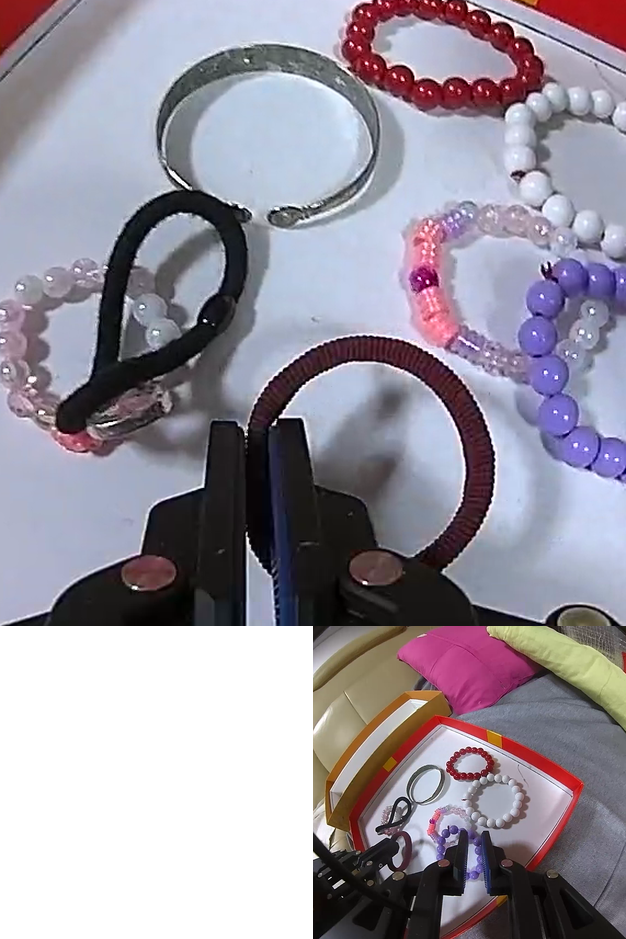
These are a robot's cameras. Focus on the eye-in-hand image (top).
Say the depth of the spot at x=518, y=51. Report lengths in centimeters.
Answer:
20.7
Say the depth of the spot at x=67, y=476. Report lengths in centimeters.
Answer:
14.1
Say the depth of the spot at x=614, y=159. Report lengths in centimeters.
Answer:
19.7
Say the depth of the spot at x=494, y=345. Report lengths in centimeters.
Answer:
15.7
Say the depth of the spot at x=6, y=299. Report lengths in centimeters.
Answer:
15.8
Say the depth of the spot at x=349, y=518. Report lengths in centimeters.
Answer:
9.8
